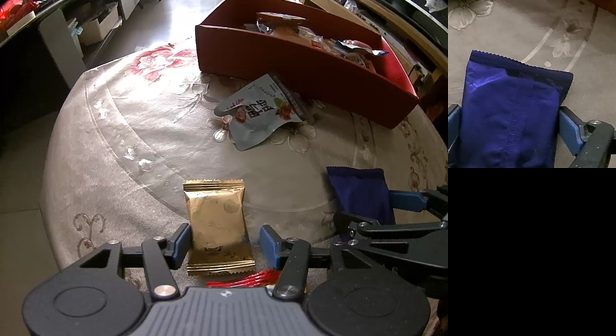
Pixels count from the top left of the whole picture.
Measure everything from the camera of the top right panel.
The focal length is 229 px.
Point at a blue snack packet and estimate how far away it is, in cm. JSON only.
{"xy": [511, 113], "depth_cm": 12.8}
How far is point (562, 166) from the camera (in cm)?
14.1
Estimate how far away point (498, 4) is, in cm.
20.0
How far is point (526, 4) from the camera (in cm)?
20.0
